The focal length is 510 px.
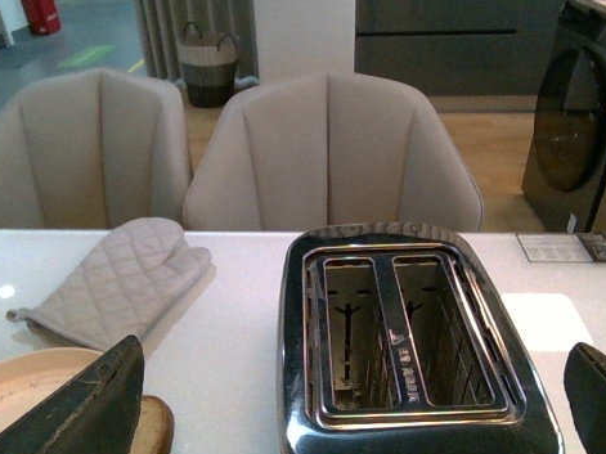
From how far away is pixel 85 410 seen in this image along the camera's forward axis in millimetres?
77

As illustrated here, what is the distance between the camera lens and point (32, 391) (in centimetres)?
51.6

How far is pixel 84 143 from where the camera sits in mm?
998

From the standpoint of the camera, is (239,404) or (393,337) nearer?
(393,337)

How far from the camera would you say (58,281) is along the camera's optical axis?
2.283ft

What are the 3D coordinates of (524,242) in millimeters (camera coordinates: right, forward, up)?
(328, 750, -23)

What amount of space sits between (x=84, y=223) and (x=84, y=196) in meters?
0.058

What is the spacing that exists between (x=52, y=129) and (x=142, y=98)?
0.195 meters

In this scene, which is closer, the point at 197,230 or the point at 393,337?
the point at 393,337

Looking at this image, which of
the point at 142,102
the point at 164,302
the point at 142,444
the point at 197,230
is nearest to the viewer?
the point at 142,444

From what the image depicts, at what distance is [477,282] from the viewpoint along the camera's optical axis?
1.227 feet

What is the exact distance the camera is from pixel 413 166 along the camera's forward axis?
0.899 metres

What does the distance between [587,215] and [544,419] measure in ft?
5.933

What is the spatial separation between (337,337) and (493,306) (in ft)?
0.458

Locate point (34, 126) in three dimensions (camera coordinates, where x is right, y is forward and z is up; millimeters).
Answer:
(-512, 984, 191)

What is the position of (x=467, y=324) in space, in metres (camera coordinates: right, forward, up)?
(0.111, 0.342, -0.066)

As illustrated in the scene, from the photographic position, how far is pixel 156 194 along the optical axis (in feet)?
3.081

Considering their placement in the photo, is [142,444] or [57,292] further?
[57,292]

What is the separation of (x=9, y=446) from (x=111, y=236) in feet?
2.307

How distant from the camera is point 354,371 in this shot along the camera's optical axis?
457mm

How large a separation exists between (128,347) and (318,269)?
301 mm

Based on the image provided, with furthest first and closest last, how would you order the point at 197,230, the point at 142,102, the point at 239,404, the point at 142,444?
the point at 142,102 > the point at 197,230 > the point at 239,404 > the point at 142,444

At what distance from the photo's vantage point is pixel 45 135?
38.95 inches
